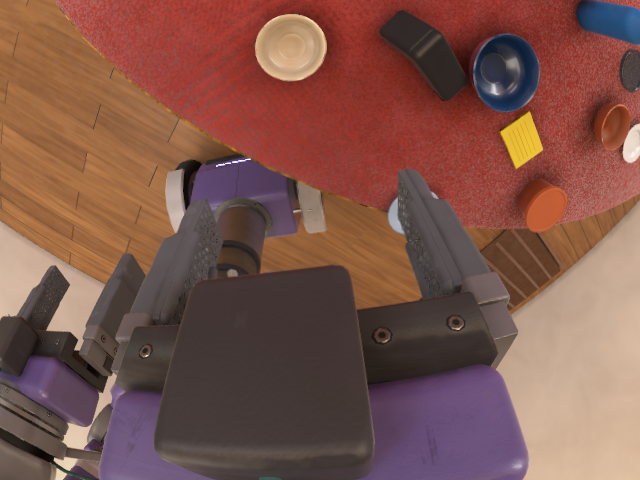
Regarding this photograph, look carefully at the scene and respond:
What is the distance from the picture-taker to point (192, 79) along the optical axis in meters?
0.384

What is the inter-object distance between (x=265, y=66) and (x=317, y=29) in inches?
3.22

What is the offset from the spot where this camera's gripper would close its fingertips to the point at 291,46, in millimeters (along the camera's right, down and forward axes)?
(-30, -240, 204)

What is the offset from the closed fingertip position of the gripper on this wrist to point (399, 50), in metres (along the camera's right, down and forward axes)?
(0.107, -0.219, 0.176)

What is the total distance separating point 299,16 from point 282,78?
0.085 metres

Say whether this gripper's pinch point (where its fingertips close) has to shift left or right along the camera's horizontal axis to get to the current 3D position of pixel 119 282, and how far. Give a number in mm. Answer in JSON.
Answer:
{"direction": "left", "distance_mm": 137}

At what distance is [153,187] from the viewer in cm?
130.7

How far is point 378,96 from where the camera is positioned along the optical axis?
0.417 m

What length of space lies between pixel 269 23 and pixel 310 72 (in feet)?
0.276

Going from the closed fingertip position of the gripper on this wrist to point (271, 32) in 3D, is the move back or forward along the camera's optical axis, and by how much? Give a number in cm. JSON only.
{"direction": "forward", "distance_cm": 18.4}

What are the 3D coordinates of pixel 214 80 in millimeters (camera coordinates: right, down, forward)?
(-150, -227, 389)

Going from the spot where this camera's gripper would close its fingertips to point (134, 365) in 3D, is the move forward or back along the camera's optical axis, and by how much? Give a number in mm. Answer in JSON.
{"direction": "back", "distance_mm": 90}

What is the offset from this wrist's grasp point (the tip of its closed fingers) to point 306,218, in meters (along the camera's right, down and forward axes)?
(-0.036, -0.054, 0.872)

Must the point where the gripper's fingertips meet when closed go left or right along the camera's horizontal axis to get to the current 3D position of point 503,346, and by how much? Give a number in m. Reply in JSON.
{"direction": "right", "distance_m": 0.060}

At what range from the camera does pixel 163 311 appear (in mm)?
96

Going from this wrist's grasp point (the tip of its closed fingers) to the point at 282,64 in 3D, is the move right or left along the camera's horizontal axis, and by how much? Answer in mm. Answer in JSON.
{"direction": "left", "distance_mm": 42}

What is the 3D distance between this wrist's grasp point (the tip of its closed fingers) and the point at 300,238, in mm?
1385

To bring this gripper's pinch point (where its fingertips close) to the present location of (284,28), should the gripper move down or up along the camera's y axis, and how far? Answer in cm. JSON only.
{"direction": "up", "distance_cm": 25.8}

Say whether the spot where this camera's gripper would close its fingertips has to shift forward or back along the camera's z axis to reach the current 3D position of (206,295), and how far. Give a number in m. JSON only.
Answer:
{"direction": "back", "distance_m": 0.103}

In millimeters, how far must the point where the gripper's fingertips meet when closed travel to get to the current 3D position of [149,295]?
86
